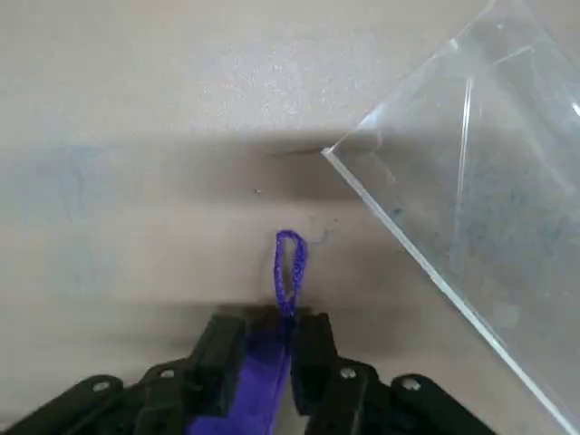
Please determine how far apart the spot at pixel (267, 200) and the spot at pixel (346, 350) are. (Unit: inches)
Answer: 3.4 inches
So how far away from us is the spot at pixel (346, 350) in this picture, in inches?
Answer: 7.0 inches
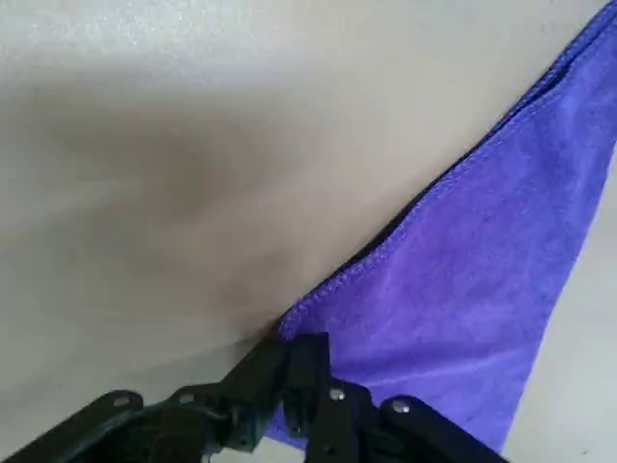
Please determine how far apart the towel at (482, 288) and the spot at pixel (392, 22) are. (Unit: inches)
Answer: 5.6 inches
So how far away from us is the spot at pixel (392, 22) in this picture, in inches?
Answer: 5.2 inches
